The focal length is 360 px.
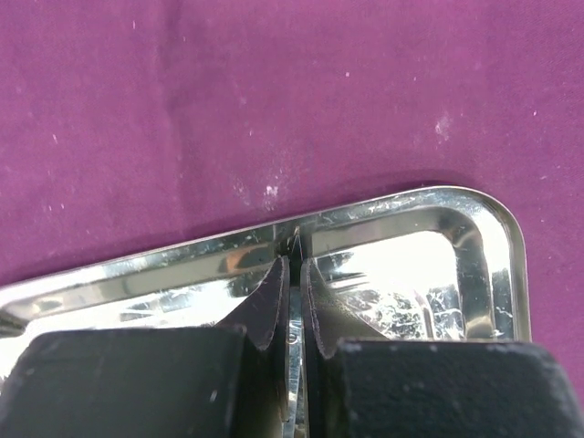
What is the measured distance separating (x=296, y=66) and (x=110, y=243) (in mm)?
102

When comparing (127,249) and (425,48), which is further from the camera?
(127,249)

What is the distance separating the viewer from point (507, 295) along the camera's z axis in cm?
14.9

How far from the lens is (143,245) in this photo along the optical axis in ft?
0.486

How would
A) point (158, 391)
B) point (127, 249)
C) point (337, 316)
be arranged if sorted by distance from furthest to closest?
point (127, 249) → point (337, 316) → point (158, 391)

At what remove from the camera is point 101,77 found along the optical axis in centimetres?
12.7

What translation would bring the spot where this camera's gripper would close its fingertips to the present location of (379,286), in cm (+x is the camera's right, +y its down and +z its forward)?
(3.5, 0.9, 0.3)

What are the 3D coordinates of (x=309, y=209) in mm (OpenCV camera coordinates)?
(4, -6, 142)

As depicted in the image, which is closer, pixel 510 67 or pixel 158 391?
pixel 158 391

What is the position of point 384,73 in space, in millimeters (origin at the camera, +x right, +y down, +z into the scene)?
(30, -53, 125)

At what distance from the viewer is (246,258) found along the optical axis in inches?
5.85

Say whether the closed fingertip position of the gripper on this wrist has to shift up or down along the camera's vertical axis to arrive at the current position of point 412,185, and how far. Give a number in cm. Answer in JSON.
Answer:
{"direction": "up", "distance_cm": 3.3}

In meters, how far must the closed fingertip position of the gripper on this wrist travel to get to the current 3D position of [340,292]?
0.022

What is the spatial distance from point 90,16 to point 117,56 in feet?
0.046

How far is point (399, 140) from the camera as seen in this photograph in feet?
0.435

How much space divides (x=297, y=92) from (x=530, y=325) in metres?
0.140

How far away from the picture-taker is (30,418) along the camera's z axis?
0.029 meters

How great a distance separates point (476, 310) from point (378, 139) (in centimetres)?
8.6

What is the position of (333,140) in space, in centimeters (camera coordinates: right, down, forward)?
(1.3, -3.1, 13.3)

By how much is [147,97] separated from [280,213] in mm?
65

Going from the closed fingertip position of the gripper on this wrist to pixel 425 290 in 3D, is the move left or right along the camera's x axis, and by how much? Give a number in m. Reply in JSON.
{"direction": "right", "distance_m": 0.055}

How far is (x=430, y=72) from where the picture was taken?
0.409 feet

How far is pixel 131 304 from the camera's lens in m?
0.156

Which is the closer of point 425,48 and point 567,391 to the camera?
point 567,391

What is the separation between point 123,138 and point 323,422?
0.121 metres

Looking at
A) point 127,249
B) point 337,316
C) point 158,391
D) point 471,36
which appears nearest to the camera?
point 158,391

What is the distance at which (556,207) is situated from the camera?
14.0 cm
